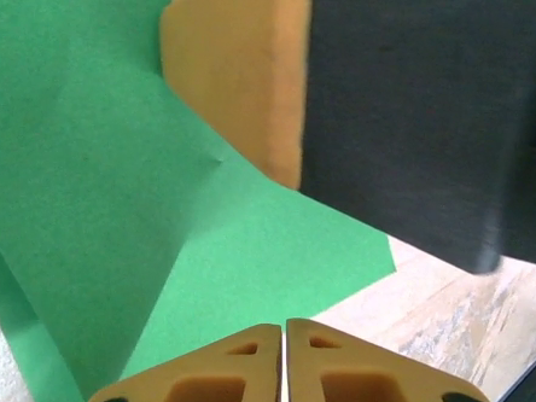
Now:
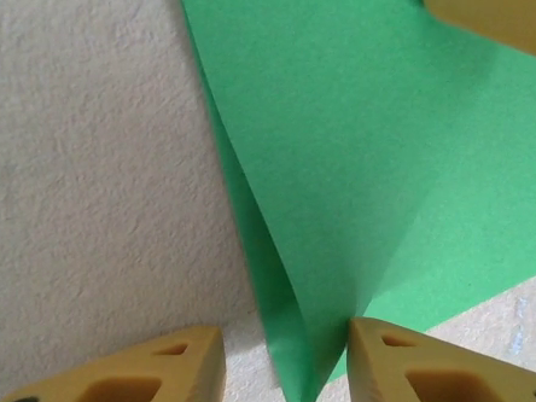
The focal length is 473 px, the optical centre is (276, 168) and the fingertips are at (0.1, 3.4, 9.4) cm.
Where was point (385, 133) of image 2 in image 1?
[143, 194]
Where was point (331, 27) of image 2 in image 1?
[81, 98]
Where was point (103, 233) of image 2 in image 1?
out of view
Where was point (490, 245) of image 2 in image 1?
[269, 282]
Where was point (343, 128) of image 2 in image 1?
[103, 196]
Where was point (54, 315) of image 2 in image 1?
out of view
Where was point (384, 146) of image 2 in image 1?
[143, 207]
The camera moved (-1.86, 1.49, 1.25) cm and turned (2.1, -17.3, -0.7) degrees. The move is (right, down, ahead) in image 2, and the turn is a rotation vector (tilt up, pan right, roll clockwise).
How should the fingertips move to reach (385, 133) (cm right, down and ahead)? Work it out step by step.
Match in image 1: (143, 194)
Lens distortion: small
Corrected for the turn = (143, 194) rotated by (-2.1, 17.3, 0.7) degrees = (289, 210)
Disparity in x = 289 - 385 = -96 px
Pixels from centre = 289 - 276 = 13 px
Depth = (focal length * move right - pixels from centre * move ahead) / disparity = (473 * (-1.86) - 13 * 1.25) / (-96) = (-879.78 - 16.25) / (-96) = -896.03 / (-96) = 9.3 cm
Right of the camera = (x - centre x) * depth / focal length = (385 - 276) * 9.3 / 473 = 2.1 cm
Down from the camera = (y - centre y) * depth / focal length = (133 - 168) * 9.3 / 473 = -0.7 cm
From the fingertips = (right, down, depth) - fingertips = (2.1, -0.7, 9.3) - (0.1, 3.4, 9.4) = (2.0, -4.1, -0.1) cm
If I closed now, would that point be between the fingertips? no
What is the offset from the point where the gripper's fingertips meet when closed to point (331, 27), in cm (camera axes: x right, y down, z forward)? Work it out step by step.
Match in image 1: (81, 98)
Lens distortion: small
Corrected for the turn = (81, 98) rotated by (-2.1, 17.3, 0.7) degrees = (235, 119)
Disparity in x = 235 - 331 = -96 px
Pixels from centre = 235 - 276 = -41 px
Depth = (focal length * move right - pixels from centre * move ahead) / disparity = (473 * (-1.86) - (-41) * 1.25) / (-96) = (-879.78 - (-51.25)) / (-96) = -828.53 / (-96) = 8.6 cm
Right of the camera = (x - centre x) * depth / focal length = (331 - 276) * 8.6 / 473 = 1.0 cm
Down from the camera = (y - centre y) * depth / focal length = (27 - 168) * 8.6 / 473 = -2.6 cm
From the fingertips = (right, down, depth) - fingertips = (1.0, -2.6, 8.6) - (0.1, 3.4, 9.4) = (0.9, -6.0, -0.8) cm
If I closed now, would that point be between the fingertips? no
